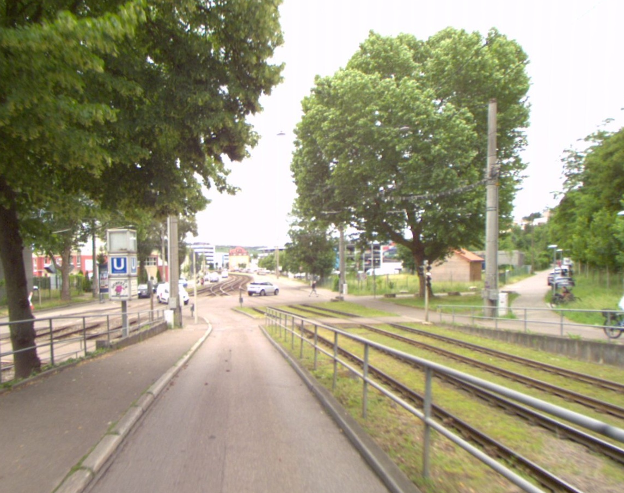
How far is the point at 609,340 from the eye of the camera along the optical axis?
641 inches

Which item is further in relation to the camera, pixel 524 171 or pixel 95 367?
pixel 524 171

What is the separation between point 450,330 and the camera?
24.2 m

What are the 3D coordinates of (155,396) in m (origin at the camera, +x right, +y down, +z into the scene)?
(-2.37, 2.25, 7.01)

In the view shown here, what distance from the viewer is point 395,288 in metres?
55.8

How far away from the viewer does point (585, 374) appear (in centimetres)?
1414

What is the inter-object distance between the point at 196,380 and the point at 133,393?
2.01 meters

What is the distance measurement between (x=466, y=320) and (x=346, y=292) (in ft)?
96.8

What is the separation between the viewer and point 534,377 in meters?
14.0

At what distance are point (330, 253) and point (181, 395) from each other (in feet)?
222

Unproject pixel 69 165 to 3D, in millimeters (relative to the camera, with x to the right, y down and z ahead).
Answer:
(-2875, -953, 5558)

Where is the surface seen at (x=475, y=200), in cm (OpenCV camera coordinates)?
(1112, -308, 3803)

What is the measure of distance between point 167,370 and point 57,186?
431 cm

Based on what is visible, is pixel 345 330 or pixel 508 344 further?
pixel 345 330

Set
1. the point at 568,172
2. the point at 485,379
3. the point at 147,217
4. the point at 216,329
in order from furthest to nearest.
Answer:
the point at 568,172
the point at 216,329
the point at 485,379
the point at 147,217

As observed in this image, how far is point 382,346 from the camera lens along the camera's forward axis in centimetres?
1954

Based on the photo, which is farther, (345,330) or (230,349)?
(345,330)

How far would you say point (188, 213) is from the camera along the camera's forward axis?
9508mm

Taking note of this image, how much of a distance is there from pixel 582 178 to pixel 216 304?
197 ft

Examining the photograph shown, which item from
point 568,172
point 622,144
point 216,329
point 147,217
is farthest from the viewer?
point 568,172

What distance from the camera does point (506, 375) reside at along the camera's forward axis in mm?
13667

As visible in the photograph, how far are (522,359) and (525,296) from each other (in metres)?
31.1

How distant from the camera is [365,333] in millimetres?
24057
